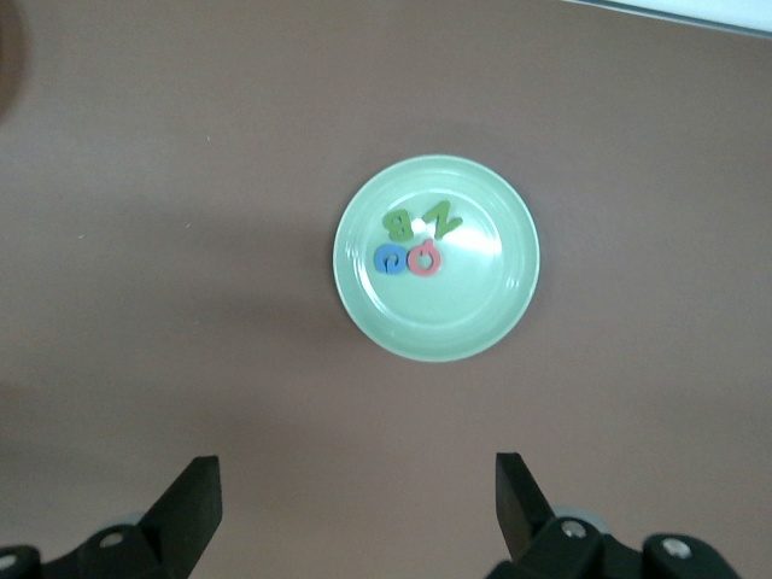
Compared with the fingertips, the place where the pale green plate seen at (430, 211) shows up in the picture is higher.
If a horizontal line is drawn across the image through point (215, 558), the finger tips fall above it.
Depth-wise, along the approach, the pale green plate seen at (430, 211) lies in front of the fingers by 310mm.
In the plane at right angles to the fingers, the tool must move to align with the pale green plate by 54mm right and 103mm up.
